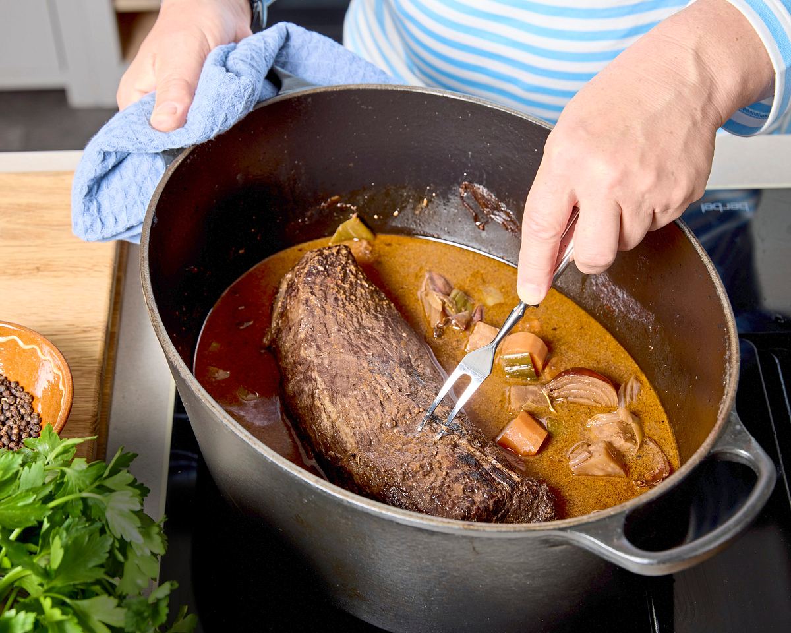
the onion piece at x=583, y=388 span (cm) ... 4.1
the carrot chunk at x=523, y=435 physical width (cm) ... 2.3
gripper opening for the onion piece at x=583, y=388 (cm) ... 2.1
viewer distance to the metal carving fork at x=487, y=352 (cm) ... 65.5
